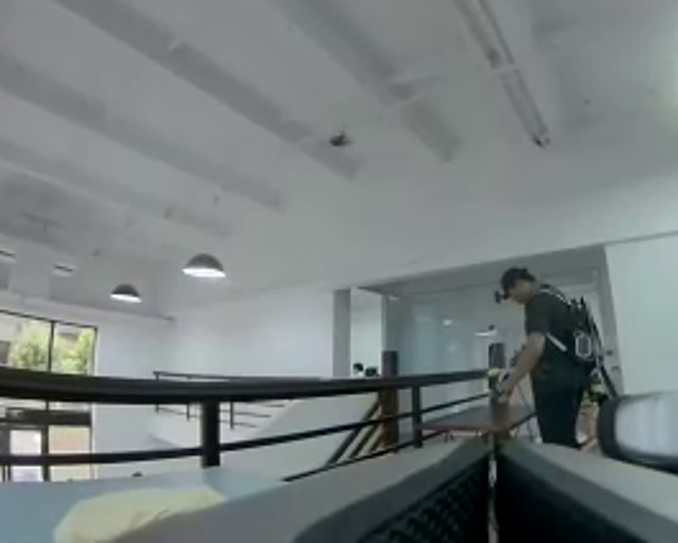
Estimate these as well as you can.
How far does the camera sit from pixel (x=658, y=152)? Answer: 9.5 ft.
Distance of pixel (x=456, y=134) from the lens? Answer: 14.1 ft.
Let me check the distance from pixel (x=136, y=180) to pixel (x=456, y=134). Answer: 14.6 ft.
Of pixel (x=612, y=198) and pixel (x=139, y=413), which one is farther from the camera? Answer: Pixel (x=139, y=413).
